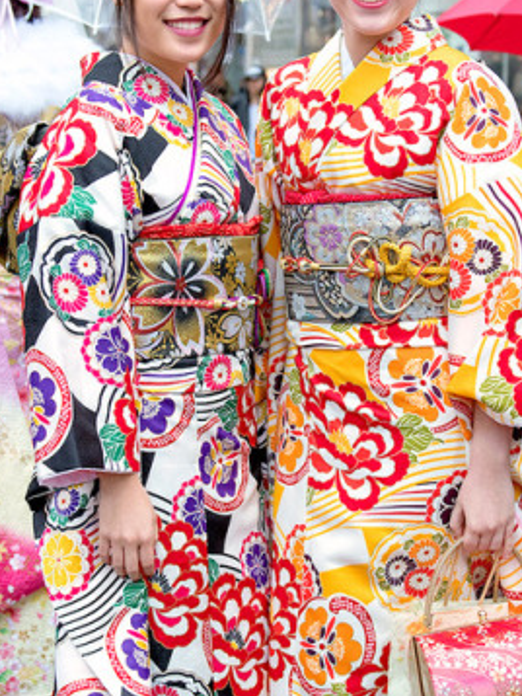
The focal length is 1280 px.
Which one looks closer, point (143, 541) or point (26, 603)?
point (143, 541)

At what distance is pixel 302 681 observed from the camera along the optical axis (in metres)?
2.31

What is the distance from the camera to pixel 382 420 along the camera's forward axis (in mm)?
2243

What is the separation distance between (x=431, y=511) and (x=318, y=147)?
2.20 ft

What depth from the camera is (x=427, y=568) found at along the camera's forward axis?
2.27 m

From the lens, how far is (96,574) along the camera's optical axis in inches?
86.1

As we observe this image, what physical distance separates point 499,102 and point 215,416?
0.73 meters

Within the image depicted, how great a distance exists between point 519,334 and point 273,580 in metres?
0.66

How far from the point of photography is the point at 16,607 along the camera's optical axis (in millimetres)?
3618

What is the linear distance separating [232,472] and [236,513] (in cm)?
8

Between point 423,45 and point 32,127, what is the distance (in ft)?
2.66

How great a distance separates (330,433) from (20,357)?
61.3 inches

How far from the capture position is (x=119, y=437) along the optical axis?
2.10 metres

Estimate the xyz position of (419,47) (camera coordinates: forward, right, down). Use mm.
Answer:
(2270, 279, -527)

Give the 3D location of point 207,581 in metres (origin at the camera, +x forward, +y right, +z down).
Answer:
(2.29, -0.10, 0.42)

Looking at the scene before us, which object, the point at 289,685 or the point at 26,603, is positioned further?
the point at 26,603

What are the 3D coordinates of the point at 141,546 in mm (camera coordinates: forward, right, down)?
(2146, -201, 333)

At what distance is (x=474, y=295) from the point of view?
7.09ft

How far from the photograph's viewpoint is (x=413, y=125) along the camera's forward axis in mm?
2194

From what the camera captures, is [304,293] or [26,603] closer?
[304,293]

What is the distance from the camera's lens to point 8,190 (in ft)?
8.49
